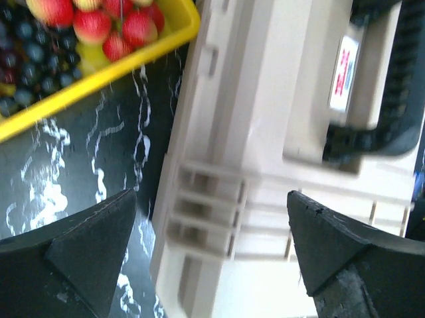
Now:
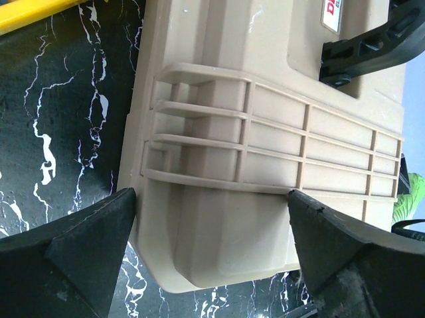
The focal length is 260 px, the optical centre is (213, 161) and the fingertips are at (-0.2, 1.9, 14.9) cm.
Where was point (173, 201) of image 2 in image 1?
[183, 260]
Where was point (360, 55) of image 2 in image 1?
[354, 146]
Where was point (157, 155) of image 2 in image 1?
[174, 225]
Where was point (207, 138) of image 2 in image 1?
[209, 222]
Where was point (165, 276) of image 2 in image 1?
[173, 315]
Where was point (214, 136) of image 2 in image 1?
[214, 221]
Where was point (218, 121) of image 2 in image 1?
[218, 211]
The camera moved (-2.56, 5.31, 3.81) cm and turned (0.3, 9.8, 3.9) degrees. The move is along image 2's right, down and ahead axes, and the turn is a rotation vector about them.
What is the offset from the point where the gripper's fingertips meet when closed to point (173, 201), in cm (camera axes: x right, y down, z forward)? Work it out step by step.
Match in image 1: (183, 260)
Lens distortion: small
With the camera's turn undone = (183, 260) rotated by (-0.3, -9.8, -3.9) degrees = (144, 268)
Parallax in y = 268 − 201 = 67 px
Pixels from centre = 268 − 161 = 107 px
Depth = (focal length × move down − pixels from centre × move ahead) / parallax = (260 × 5.31 − 107 × 3.81) / 67 = (1380.6 − 407.67) / 67 = 972.93 / 67 = 14.5 cm
Right of the camera = (x − centre x) × depth / focal length = (173 − 213) × 14.5 / 260 = -2.2 cm
Down from the camera = (y − centre y) × depth / focal length = (201 − 161) × 14.5 / 260 = 2.2 cm
From the fingertips = (right, down, depth) − fingertips = (-2.2, 2.2, 14.5) − (-0.2, 1.9, 14.9) = (-2.0, 0.3, -0.4) cm
Between the fingers? maybe
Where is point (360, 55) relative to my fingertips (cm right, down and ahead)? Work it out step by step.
Match in image 1: (354, 146)
Lens distortion: small
With the camera's turn undone = (354, 146) rotated by (-0.3, -9.8, -3.9) degrees = (300, 141)
Parallax in y = 141 − 55 = 86 px
Pixels from centre = 141 − 161 = -20 px
Depth = (focal length × move down − pixels from centre × move ahead) / parallax = (260 × 5.31 − (-20) × 3.81) / 86 = (1380.6 − (-76.2)) / 86 = 1456.8 / 86 = 16.9 cm
Right of the camera ≈ 9.6 cm
Down from the camera ≈ -7.1 cm
From the fingertips = (right, down, depth) − fingertips = (9.6, -7.1, 16.9) − (-0.2, 1.9, 14.9) = (9.8, -9.0, 2.0) cm
Between the fingers? no
